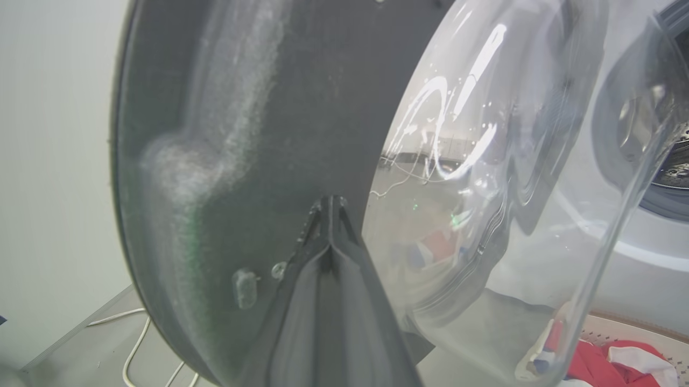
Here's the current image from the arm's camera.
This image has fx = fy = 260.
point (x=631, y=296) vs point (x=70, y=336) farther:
Point (x=70, y=336).
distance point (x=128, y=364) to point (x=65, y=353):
8.6 in.
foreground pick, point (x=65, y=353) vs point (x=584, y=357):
Point (x=584, y=357).
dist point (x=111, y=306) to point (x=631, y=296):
49.6 in.
